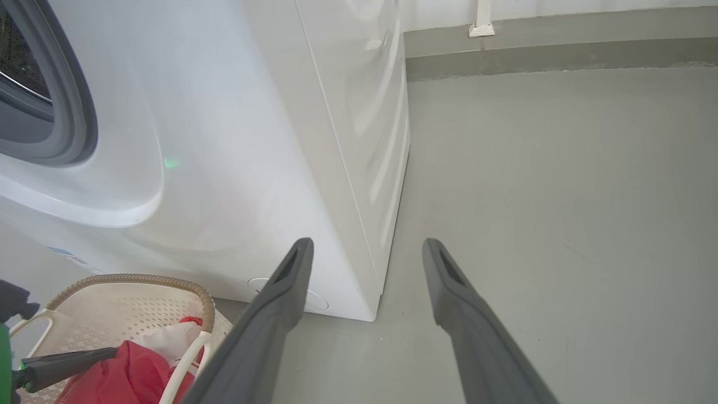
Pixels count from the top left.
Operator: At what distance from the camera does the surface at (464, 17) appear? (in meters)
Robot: 0.802 meters.
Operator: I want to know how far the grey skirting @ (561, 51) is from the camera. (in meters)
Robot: 0.686 meters.
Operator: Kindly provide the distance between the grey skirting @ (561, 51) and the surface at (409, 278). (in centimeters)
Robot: 73.6 centimeters.
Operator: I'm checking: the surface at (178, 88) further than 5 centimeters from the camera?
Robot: Yes.
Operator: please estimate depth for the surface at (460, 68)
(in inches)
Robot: 30.1 inches.
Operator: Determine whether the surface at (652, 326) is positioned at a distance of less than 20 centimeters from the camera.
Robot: No.
